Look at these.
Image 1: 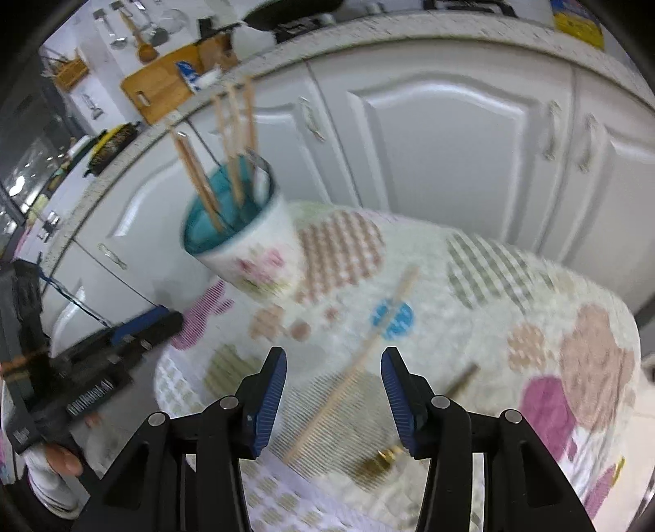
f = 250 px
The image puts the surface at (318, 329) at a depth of 26 centimetres.
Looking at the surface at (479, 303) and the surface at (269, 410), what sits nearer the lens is the surface at (269, 410).
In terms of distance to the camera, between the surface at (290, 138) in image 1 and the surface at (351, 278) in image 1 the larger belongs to the surface at (290, 138) in image 1.
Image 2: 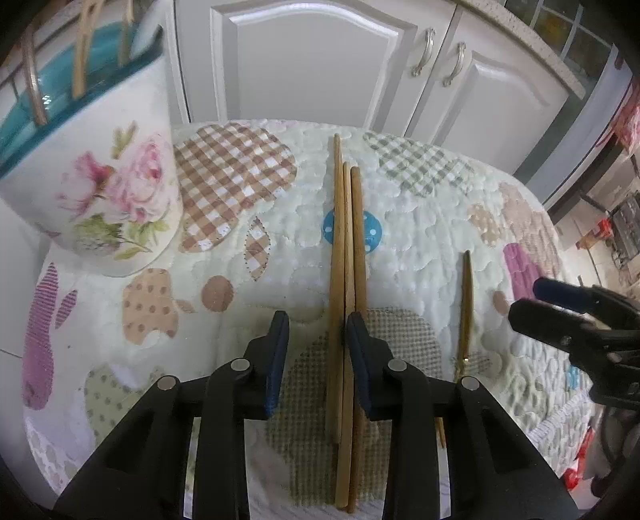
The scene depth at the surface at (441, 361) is 13 centimetres.
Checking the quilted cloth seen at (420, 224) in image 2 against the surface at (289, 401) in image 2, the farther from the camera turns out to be the quilted cloth seen at (420, 224) in image 2.
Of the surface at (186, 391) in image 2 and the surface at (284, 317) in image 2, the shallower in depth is the surface at (186, 391) in image 2.
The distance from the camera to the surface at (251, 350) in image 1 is 27 centimetres.
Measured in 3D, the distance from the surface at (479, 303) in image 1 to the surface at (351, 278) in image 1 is 14 centimetres.
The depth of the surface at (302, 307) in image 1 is 28 centimetres.
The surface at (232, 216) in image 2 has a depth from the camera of 16 centimetres.
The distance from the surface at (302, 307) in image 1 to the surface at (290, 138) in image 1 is 43 centimetres.
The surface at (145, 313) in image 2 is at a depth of 12 centimetres.
